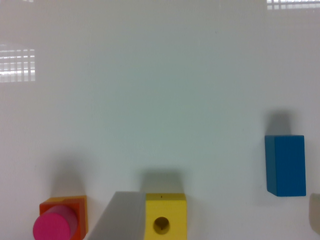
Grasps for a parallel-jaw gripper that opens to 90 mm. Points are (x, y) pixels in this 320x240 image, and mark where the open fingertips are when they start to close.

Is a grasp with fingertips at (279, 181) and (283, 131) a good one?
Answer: No

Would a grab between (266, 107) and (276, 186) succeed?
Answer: No

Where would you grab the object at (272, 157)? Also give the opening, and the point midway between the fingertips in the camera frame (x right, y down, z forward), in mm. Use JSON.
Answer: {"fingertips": [[257, 163], [307, 162]], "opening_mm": 52, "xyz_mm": [128, 46, 324]}

